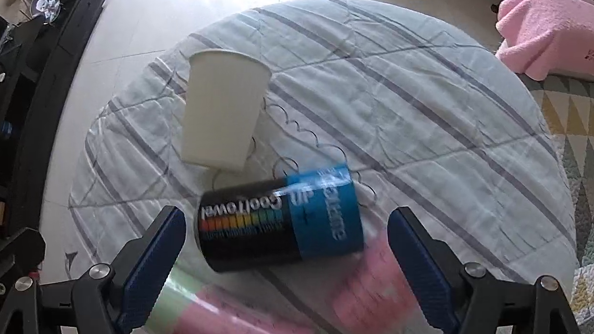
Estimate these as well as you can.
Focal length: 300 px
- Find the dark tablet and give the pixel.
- I don't see the dark tablet anywhere in the frame.
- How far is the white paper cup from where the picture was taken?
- about 0.224 meters
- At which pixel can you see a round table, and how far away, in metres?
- (434, 115), 0.241 meters
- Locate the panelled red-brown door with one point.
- I'd need a view that shows the panelled red-brown door, and this one doesn't.
